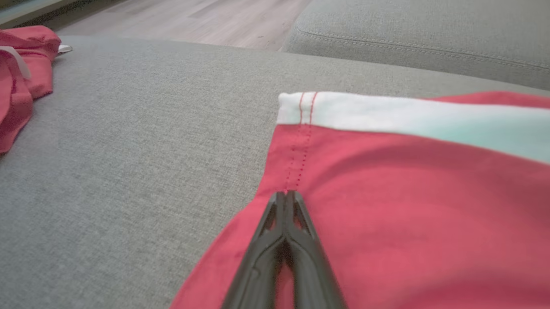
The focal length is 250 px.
<question>Can you tell how far the spot at (120, 151) is from the camera?</question>
<answer>157mm</answer>
<question>Can you tell how far the spot at (33, 40) is from the camera?</question>
<answer>258mm</answer>
<question>Can you tell how far the spot at (510, 22) is from the camera?</question>
<answer>352mm</answer>
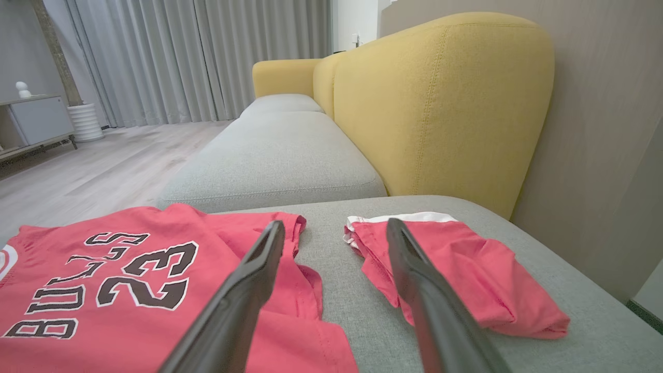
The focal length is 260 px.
<question>Can you tell how far the spot at (553, 297) is from the camera?</question>
<answer>253mm</answer>
<question>Can you tell how far the spot at (449, 176) is from the camera?</question>
<answer>564mm</answer>
<question>Can you tell how far the spot at (548, 135) is from the camera?</question>
<answer>552mm</answer>
